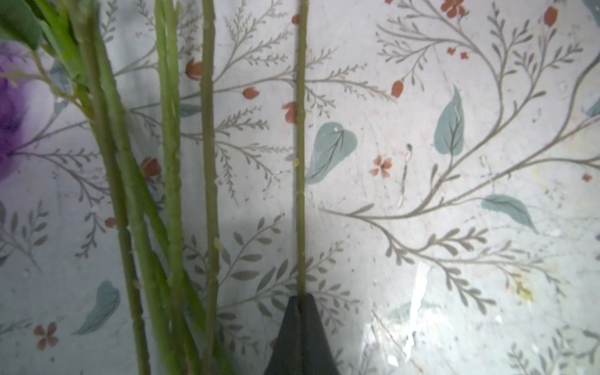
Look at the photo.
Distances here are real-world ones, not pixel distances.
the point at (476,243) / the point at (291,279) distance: 9 centimetres.
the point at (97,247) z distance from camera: 10 centimetres.
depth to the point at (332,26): 11 centimetres.
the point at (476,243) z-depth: 10 centimetres.
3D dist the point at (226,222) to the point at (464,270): 11 centimetres.
